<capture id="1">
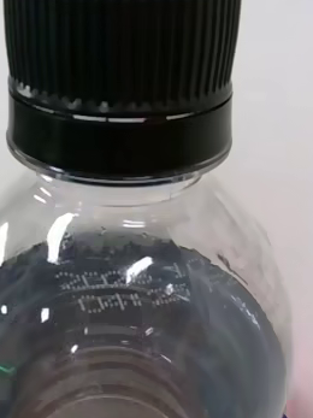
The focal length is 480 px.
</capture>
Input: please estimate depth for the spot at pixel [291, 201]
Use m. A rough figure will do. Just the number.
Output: 0.38
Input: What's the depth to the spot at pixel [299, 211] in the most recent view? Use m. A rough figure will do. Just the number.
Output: 0.38
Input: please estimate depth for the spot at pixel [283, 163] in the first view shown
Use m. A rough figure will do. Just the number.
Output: 0.38
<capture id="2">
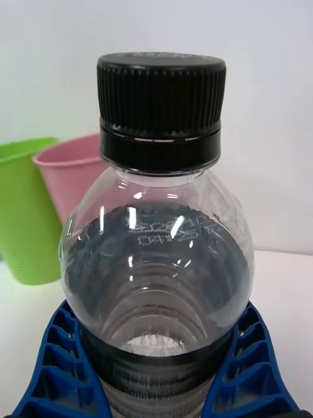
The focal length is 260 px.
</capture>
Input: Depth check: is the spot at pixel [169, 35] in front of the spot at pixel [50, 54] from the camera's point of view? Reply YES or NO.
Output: YES
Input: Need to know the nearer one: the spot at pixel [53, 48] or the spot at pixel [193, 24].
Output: spot at pixel [193, 24]
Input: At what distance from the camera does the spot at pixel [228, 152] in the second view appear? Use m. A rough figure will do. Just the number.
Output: 0.39
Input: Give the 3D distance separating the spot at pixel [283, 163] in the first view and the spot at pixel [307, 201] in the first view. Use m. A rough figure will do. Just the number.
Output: 0.03
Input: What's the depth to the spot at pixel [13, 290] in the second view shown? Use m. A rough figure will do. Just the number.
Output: 0.46
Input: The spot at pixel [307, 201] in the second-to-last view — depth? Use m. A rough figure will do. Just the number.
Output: 0.37
